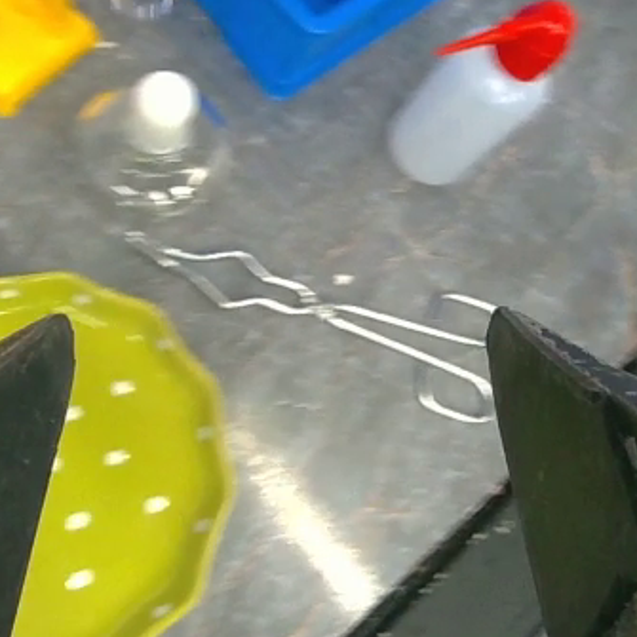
Query: What is the remaining forward travel for the fingers to reach the dotted yellow-green plate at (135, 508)?
Result: 5.0 centimetres.
Query: how much left or right till im lined up with the dotted yellow-green plate
Result: 7.3 centimetres to the left.
